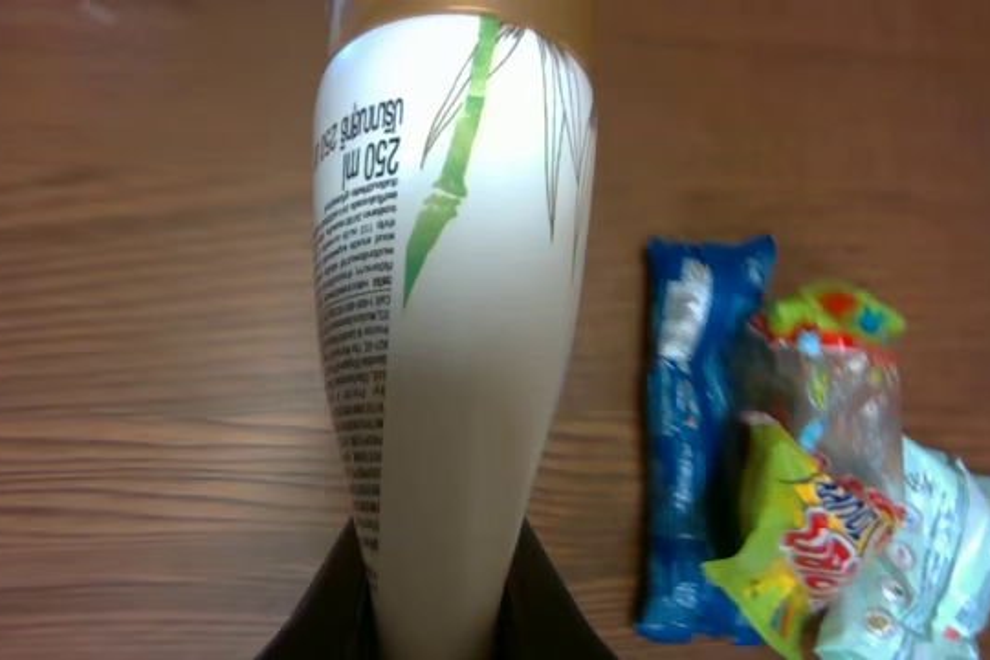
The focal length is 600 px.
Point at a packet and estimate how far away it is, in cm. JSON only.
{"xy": [818, 528], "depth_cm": 22.6}
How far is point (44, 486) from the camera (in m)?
0.273
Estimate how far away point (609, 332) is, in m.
0.311
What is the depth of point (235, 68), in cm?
30.7
